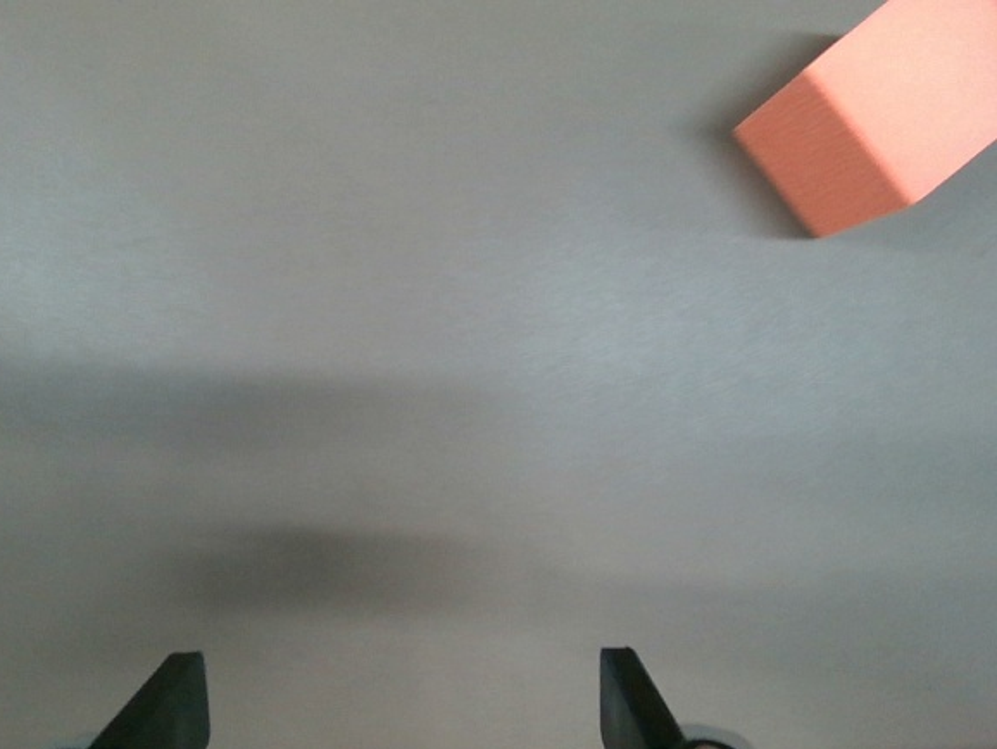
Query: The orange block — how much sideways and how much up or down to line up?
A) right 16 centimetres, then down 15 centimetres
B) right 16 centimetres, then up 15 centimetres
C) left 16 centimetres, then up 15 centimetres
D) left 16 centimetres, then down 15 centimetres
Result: B)
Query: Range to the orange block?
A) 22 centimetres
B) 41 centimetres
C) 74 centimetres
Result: A)
